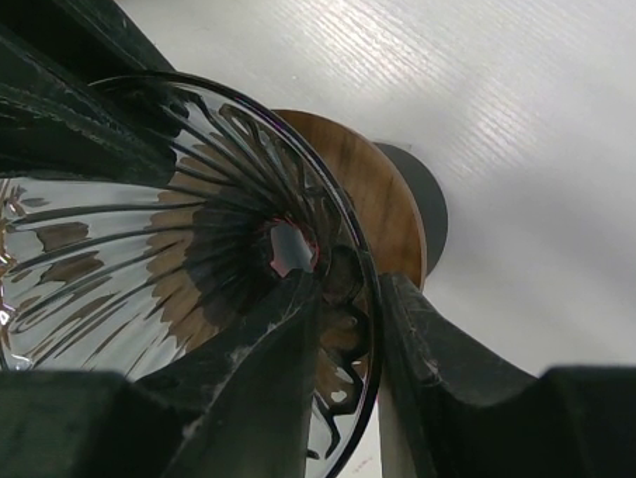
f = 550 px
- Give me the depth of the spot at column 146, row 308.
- 17.8 cm or so.
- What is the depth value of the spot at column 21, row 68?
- Estimated at 9.8 cm.
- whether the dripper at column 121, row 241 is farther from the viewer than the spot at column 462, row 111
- No.
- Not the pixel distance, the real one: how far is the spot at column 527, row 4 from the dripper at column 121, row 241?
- Close to 23.8 cm.
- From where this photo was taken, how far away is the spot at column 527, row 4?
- Its depth is about 27.9 cm.
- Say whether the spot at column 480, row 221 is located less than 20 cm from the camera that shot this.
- No.
